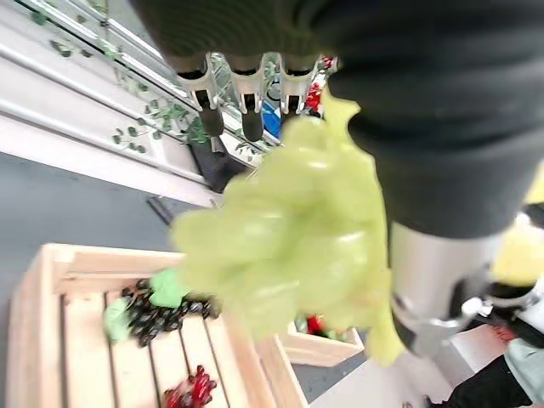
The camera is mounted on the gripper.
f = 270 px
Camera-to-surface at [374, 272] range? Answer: 12 cm
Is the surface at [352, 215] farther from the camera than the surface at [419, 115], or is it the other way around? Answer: The surface at [352, 215]
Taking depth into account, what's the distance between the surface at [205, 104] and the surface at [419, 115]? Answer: 12 cm
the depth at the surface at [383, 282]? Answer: 12 cm
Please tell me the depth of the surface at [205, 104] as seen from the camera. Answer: 14 cm
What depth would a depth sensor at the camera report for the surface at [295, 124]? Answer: 14 cm
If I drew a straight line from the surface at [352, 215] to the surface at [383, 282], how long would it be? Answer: 4 cm
